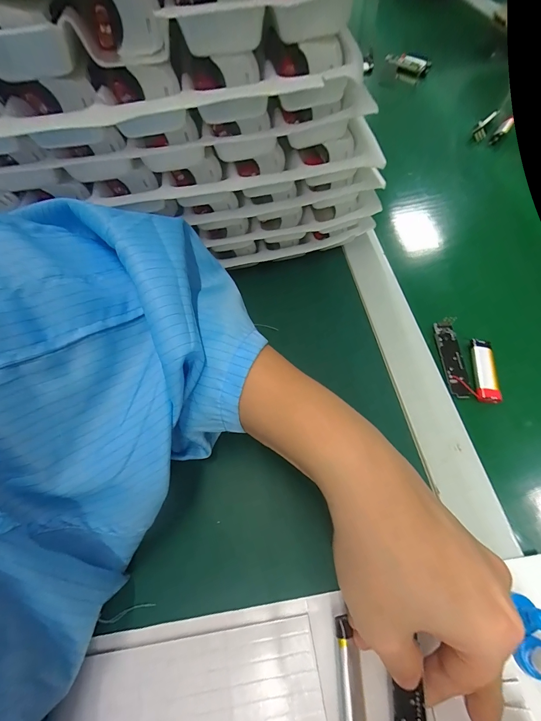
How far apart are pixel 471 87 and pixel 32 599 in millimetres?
995

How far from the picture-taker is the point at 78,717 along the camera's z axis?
172mm

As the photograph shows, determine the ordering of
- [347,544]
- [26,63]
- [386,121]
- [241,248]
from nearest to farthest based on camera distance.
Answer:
[347,544] → [26,63] → [241,248] → [386,121]

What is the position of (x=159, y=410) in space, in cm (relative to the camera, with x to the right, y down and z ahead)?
(-5.9, 2.6, 16.9)

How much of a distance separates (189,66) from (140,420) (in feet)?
0.652

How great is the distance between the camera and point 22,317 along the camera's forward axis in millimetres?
148

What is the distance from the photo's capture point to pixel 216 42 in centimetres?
16.9

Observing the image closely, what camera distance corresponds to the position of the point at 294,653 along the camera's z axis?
0.597 ft

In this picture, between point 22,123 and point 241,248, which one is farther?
point 241,248

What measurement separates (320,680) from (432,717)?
0.059 metres

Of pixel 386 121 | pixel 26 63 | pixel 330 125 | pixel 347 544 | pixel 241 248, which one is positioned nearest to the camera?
pixel 347 544

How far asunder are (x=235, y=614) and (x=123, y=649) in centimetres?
6.7

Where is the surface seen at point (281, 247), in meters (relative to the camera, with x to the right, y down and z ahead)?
(0.010, -0.110, 0.309)

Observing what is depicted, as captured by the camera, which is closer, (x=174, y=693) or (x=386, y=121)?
(x=174, y=693)

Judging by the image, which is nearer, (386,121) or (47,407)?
(47,407)

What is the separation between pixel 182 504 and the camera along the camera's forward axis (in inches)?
8.84

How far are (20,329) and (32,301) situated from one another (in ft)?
0.050

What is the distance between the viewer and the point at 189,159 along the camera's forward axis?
21.5cm

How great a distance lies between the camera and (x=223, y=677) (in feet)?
0.579

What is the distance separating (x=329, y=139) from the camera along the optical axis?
0.740ft

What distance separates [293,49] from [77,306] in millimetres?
189

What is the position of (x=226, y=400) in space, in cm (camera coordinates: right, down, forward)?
(-2.4, 2.2, 17.4)

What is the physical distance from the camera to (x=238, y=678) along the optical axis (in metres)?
0.176
